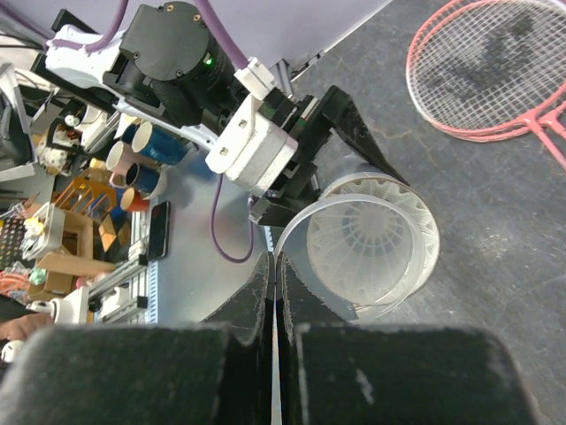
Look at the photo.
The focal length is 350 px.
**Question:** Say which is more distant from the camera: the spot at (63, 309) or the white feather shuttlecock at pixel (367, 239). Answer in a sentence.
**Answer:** Between the spot at (63, 309) and the white feather shuttlecock at pixel (367, 239), the more distant from the lens is the spot at (63, 309).

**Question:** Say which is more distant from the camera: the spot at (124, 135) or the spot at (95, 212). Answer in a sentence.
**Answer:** Between the spot at (124, 135) and the spot at (95, 212), the more distant from the lens is the spot at (95, 212).

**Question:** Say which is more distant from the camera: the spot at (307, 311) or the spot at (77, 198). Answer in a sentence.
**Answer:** Between the spot at (307, 311) and the spot at (77, 198), the more distant from the lens is the spot at (77, 198).

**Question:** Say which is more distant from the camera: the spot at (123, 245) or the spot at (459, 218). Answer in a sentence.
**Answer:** Between the spot at (123, 245) and the spot at (459, 218), the more distant from the lens is the spot at (123, 245).

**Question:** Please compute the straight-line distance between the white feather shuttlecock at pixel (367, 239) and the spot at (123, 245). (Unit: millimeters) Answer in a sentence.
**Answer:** The distance of the white feather shuttlecock at pixel (367, 239) from the spot at (123, 245) is about 2691 mm.

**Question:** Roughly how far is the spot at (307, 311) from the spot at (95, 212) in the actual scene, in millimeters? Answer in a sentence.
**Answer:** The distance from the spot at (307, 311) to the spot at (95, 212) is 3127 mm.

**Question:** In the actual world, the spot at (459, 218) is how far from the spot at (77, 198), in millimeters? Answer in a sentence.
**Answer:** In the real scene, the spot at (459, 218) and the spot at (77, 198) are separated by 3103 mm, point to point.

